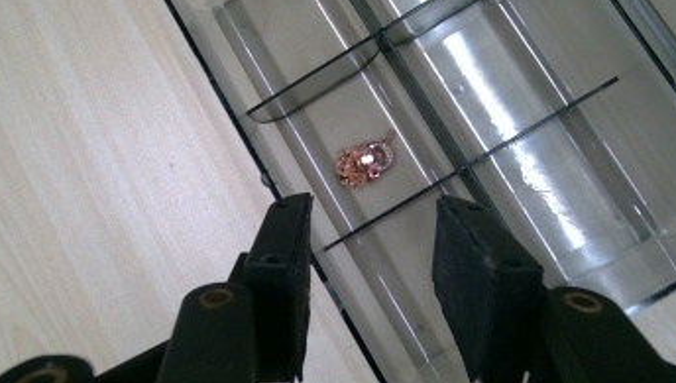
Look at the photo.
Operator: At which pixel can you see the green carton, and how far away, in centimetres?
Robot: green carton not visible
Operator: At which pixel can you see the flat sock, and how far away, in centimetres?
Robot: not in view
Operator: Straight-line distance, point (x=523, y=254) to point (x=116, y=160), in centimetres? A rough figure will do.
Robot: 18
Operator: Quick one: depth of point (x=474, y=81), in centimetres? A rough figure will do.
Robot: 18
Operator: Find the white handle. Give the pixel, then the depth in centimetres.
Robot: not found
